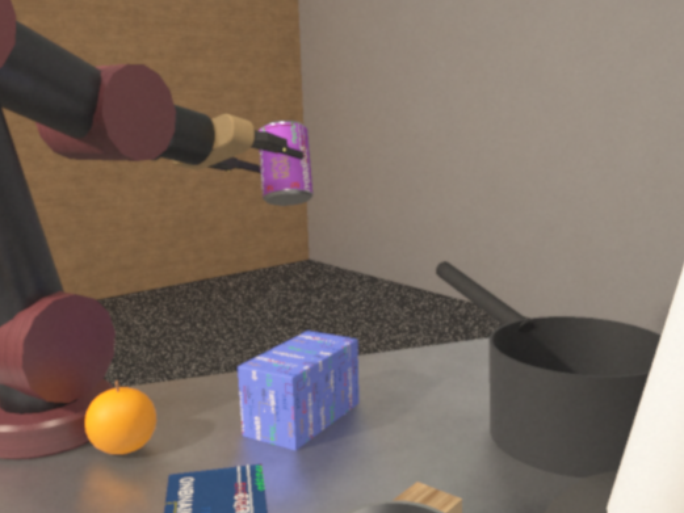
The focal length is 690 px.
Q1. The can @ <286, 169> is how far from the camera?
A1. 39 inches

Q2. Point <622, 51> is how far from the camera?
A2. 104 inches

Q3. The box @ <298, 389> is how far from the camera?
A3. 26 inches

Q4. Point <368, 486> is how far from the camera?
A4. 23 inches

Q5. The pot @ <557, 403> is how far from the camera?
A5. 23 inches

Q6. Point <565, 336> is how far from the camera?
A6. 29 inches

Q7. If I'm looking through this camera, how far away is point <552, 406>?
A7. 23 inches

Q8. Say how far the can @ <286, 169> is from the box @ <298, 389>.
A8. 17 inches

